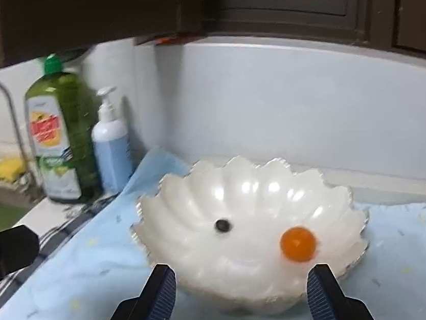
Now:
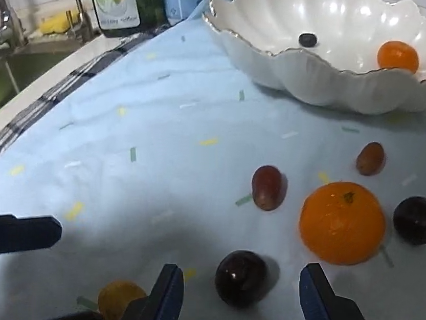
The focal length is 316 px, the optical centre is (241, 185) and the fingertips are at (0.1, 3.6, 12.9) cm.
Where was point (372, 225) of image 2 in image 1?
out of view
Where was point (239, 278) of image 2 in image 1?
out of view
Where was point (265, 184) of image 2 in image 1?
out of view
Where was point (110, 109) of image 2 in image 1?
[65, 301]
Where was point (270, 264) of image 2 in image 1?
out of view
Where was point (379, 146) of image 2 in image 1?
out of view
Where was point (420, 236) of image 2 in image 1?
out of view
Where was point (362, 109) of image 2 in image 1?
[259, 313]
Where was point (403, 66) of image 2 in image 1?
[300, 257]
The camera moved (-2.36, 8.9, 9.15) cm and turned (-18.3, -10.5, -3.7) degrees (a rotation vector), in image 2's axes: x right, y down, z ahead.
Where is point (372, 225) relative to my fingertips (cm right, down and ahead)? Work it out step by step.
Same point in image 1: out of view, so can't triangulate
Depth by eye ≈ 14.9 cm
Right of the camera ≈ 6.6 cm
Down from the camera ≈ 2.0 cm
From the fingertips = (right, down, depth) - fingertips = (6.6, 2.0, 14.9) - (0.1, 3.6, 12.9) = (6.5, -1.6, 2.0) cm
If I closed now, would that point be between the fingertips? no
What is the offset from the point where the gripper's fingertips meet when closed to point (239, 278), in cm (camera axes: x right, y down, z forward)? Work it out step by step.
Same point in image 1: out of view, so can't triangulate
Depth by eye ≈ 14.4 cm
Right of the camera ≈ -0.1 cm
Down from the camera ≈ 4.4 cm
From the fingertips = (right, down, depth) - fingertips = (-0.1, 4.4, 14.4) - (0.1, 3.6, 12.9) = (-0.2, 0.8, 1.5) cm
If I closed now, would that point be between the fingertips? maybe
